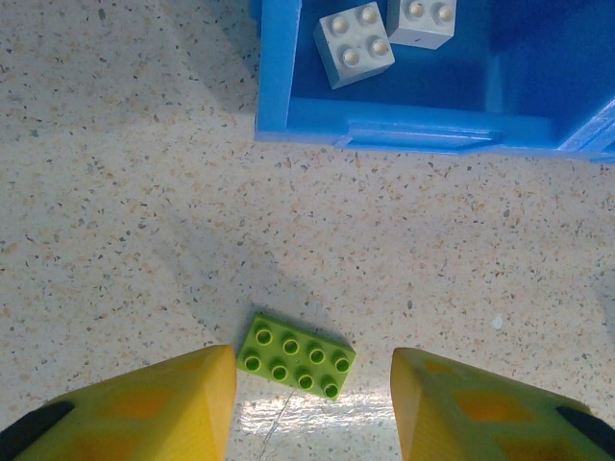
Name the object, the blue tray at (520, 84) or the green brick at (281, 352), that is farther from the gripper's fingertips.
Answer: blue tray
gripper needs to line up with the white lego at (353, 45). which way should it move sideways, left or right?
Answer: right
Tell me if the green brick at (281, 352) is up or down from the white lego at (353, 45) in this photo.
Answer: down
